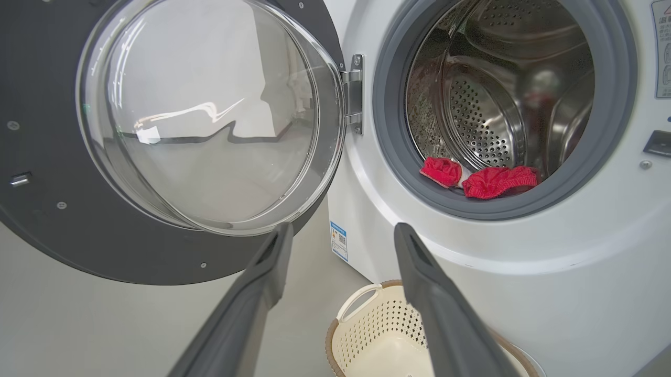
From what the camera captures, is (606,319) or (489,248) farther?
(489,248)

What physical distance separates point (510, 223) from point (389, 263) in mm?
272

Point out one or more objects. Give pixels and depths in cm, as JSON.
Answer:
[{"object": "metal hinge", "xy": [356, 89], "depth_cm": 47.5}, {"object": "steel drum", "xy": [487, 120], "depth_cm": 66.7}, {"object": "small blue label", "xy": [338, 241], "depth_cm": 71.9}]

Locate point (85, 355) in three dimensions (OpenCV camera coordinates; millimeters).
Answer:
(-560, 330, 548)

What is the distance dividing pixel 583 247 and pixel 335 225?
1.638ft

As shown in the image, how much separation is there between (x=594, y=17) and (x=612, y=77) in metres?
0.058

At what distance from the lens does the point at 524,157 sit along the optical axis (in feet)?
2.053

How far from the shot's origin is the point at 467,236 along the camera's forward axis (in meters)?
0.419

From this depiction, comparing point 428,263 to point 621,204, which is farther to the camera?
point 621,204

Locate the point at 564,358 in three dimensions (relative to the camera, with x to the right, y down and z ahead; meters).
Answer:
(0.325, 0.212, 0.346)

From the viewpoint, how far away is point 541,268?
1.097ft

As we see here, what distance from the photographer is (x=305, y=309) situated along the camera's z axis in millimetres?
641

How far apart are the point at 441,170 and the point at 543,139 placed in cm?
31.3

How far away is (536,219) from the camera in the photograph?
1.091 ft

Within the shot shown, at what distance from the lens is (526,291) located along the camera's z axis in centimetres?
35.7

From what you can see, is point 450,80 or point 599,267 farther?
point 450,80

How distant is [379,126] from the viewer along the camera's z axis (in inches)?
18.75

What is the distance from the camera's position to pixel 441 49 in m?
0.654
